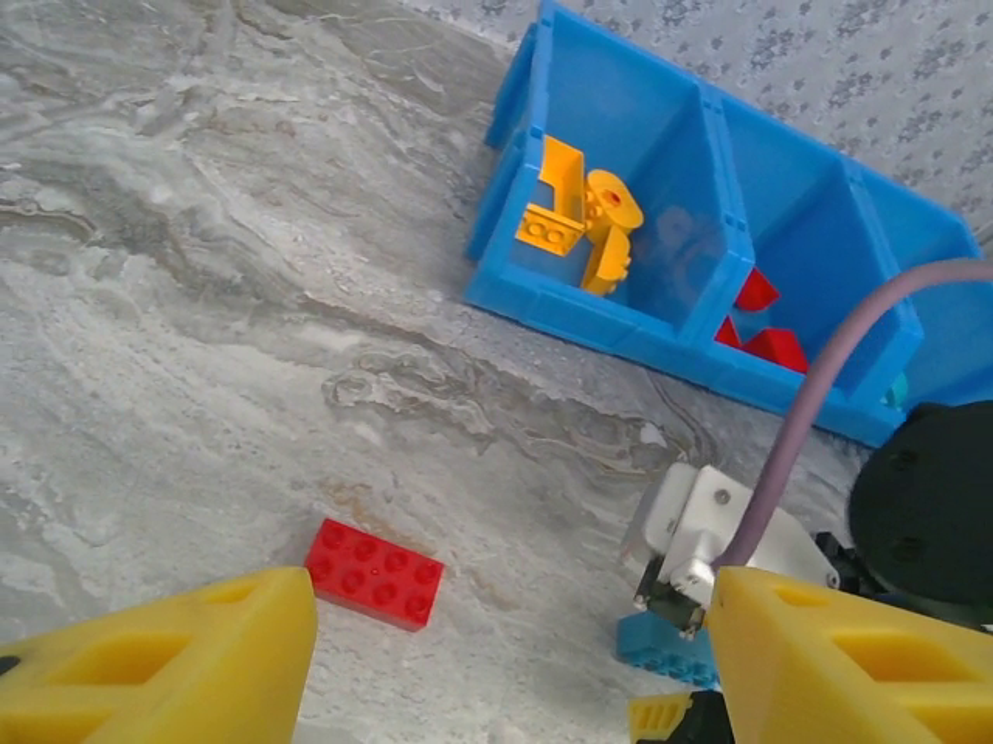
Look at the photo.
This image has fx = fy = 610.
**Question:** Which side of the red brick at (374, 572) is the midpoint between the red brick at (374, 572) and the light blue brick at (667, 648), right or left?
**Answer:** right

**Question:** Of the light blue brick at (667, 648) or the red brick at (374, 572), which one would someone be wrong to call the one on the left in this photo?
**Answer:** the light blue brick

